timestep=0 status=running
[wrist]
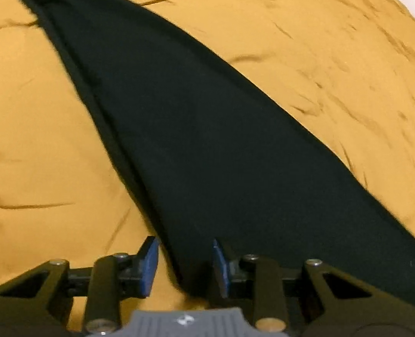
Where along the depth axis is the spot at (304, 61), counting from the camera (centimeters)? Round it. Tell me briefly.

Its depth is about 49 centimetres.

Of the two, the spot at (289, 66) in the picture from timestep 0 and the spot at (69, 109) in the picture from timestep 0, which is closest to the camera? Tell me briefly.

The closer one is the spot at (69, 109) in the picture from timestep 0.

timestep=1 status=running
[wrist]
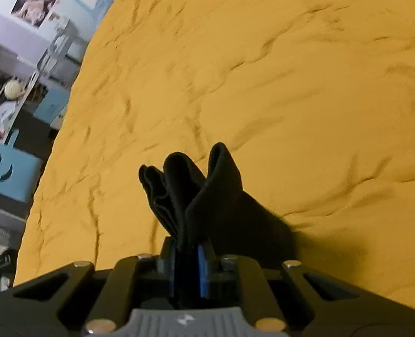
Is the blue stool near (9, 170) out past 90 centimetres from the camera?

Yes.

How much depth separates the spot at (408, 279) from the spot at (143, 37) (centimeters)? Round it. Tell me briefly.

About 84 centimetres further away.

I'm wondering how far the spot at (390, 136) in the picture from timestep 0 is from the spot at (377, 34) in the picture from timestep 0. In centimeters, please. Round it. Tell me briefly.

Looks like 76 centimetres.

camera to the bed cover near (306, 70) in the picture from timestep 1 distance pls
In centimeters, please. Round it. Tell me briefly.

About 43 centimetres.

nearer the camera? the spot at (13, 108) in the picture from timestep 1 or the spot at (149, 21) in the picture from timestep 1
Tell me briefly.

It's the spot at (149, 21) in the picture from timestep 1.

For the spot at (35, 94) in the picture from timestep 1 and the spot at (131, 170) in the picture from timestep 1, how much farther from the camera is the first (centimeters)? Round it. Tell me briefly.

116 centimetres farther.

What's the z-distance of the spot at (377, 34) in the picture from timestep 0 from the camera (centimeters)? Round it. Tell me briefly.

Somewhere near 91 centimetres.

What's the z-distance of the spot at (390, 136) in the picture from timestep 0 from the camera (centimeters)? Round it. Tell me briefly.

Somewhere near 44 centimetres.

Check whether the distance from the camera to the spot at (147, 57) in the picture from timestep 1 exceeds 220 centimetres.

No.

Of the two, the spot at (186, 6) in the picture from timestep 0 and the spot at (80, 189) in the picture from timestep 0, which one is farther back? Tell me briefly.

The spot at (186, 6) in the picture from timestep 0 lies farther out.

